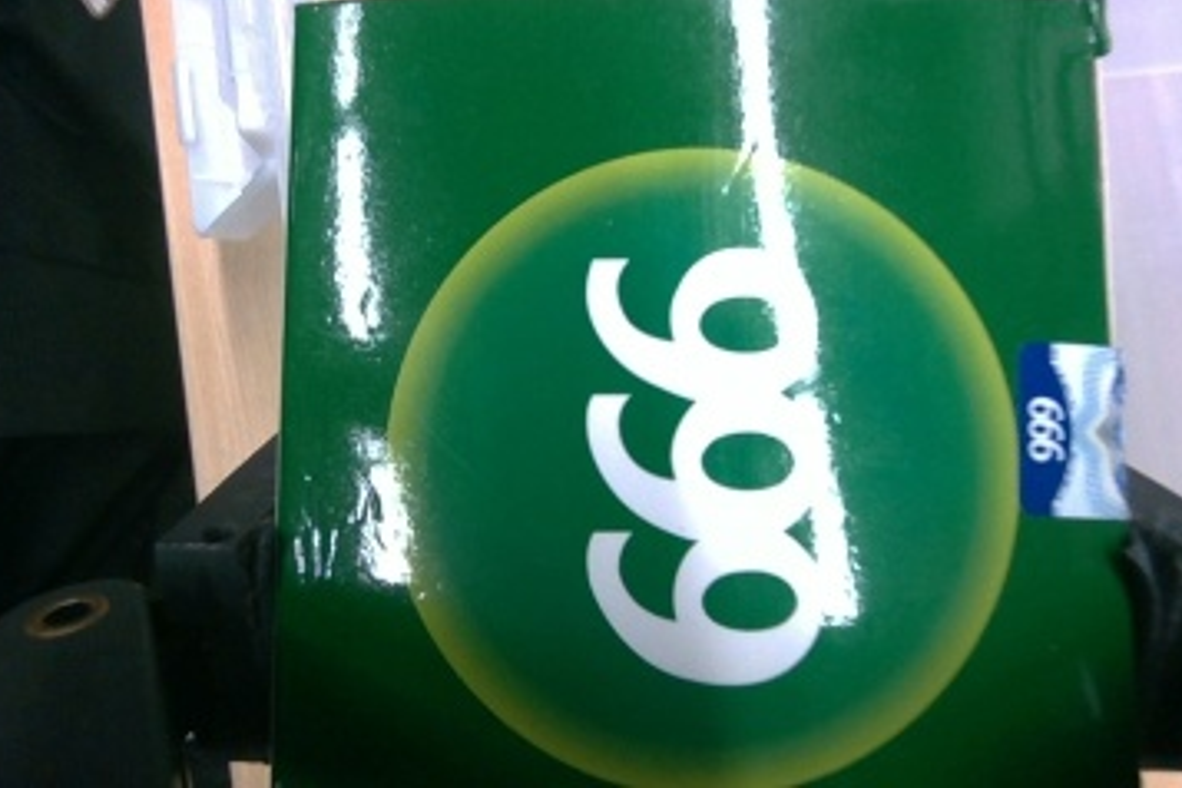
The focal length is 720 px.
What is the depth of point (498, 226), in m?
0.064
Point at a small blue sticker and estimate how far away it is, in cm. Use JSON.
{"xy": [1071, 372], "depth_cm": 6.3}
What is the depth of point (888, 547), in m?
0.062
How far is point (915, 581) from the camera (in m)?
0.062
